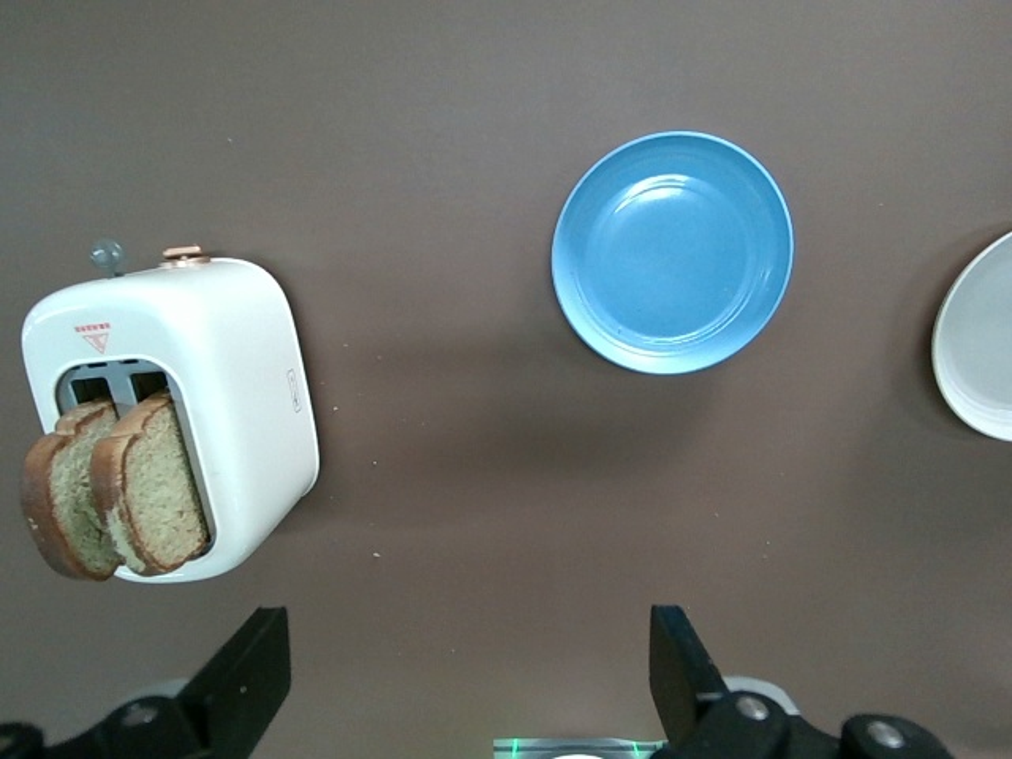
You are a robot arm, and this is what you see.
- In the real world, how wide is the blue plate at x=672, y=252, in cm? Round it.
- That'd be about 20cm.
- How far off is the white toaster at x=237, y=402 from whoever took this picture, in cm? Round it.
- Depth: 44cm.
